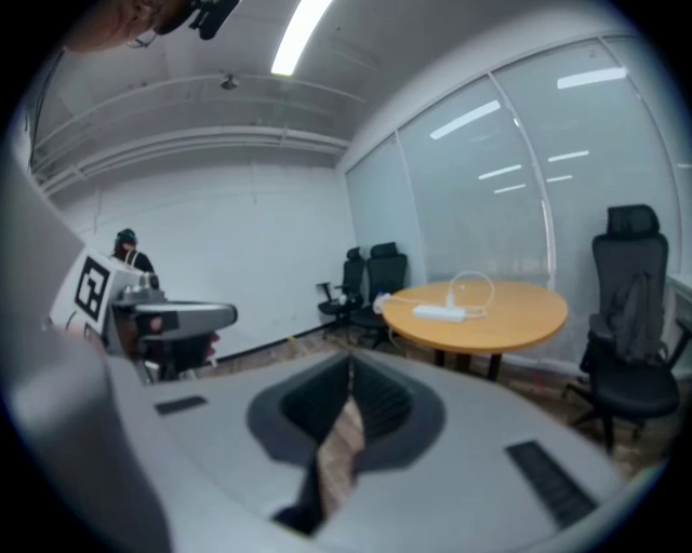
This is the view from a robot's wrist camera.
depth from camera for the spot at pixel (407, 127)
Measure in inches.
51.2 in.
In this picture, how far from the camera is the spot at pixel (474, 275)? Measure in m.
1.162 m.
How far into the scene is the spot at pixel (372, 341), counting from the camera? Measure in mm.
1840 mm.
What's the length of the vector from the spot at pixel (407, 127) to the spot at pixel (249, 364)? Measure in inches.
125.2 in.
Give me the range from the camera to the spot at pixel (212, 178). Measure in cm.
161.1 cm.
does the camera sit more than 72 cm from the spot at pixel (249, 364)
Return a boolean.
True
